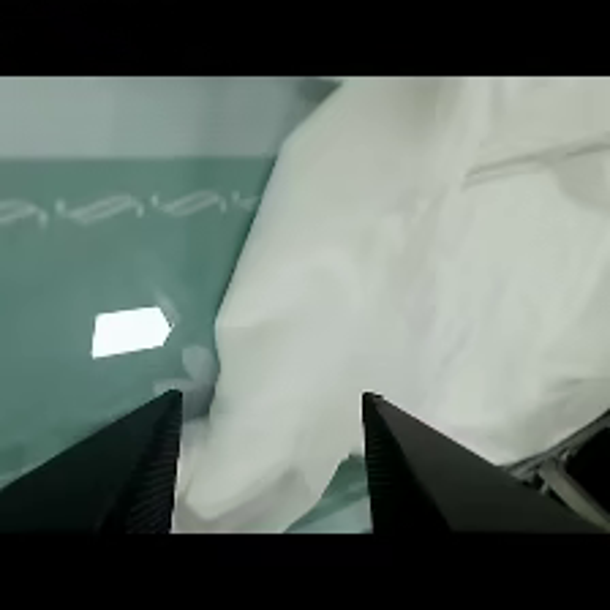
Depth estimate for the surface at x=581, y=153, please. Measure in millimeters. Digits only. 423
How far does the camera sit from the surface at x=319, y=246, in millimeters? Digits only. 305
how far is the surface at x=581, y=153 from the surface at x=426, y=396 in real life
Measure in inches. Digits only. 7.4
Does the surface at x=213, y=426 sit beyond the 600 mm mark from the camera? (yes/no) no
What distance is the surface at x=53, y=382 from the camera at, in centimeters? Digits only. 24.8
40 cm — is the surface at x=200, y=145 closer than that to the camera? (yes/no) yes
